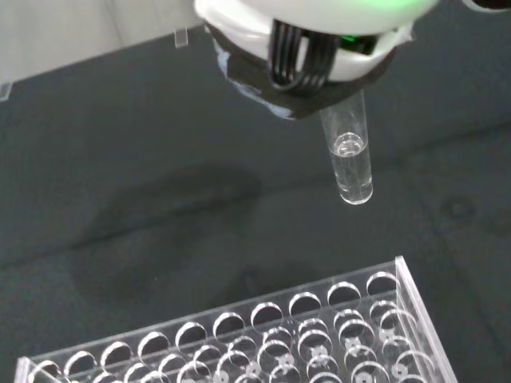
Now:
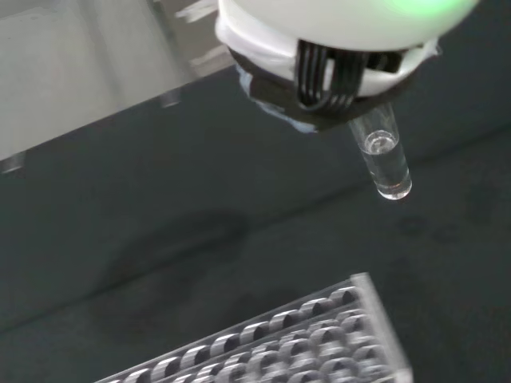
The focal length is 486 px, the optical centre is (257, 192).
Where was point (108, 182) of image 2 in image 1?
[105, 123]
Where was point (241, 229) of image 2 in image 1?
[253, 192]
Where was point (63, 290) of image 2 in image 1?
[41, 238]
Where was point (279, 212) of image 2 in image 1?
[299, 178]
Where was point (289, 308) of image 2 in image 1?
[308, 289]
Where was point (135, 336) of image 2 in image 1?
[119, 300]
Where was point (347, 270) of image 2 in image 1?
[375, 253]
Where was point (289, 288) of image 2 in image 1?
[304, 265]
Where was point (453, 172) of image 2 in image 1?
[507, 153]
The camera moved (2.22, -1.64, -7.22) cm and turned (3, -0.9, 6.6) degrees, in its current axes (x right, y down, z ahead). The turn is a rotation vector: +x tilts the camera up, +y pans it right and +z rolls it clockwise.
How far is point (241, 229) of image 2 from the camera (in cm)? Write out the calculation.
Same point in image 1: (253, 192)
Lens distortion: small
Without the rotation = (253, 192) rotated by (-3, 0.9, -6.6) degrees = (262, 217)
Shift in x = 262 - 241 = 21 px
Pixels from centre = 262 - 257 = 5 px
Depth = (focal length * move right - pixels from centre * move ahead) / shift = (486 * 2.22 - 5 * (-7.22)) / 21 = (1078.92 - (-36.1)) / 21 = 1115.02 / 21 = 53.1 cm
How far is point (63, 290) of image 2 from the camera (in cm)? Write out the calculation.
Same point in image 1: (41, 238)
Lens distortion: small
Without the rotation = (41, 238) rotated by (-3, 0.9, -6.6) degrees = (57, 288)
Shift in x = 57 - 63 = -6 px, too small to triangulate
Depth by eye ~ 55.3 cm
